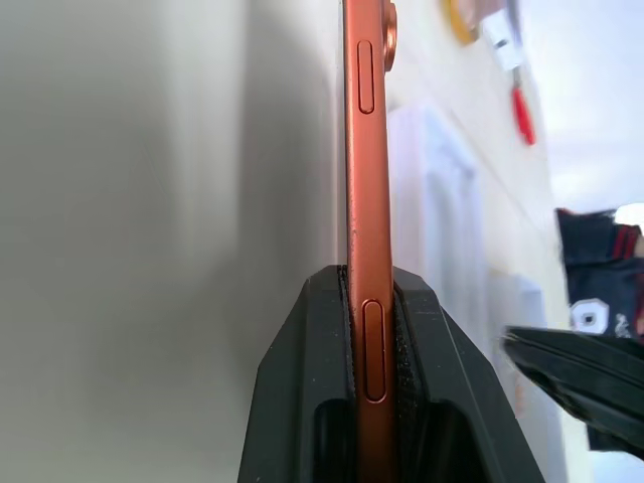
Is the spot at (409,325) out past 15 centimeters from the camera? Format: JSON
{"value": false}
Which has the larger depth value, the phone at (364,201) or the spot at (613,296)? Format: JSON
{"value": "spot at (613,296)"}
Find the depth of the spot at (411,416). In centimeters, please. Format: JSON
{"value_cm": 6.1}
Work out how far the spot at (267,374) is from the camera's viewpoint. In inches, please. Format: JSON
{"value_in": 2.4}
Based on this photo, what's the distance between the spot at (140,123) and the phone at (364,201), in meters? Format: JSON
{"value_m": 0.055}
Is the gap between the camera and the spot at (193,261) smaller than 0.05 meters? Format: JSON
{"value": false}
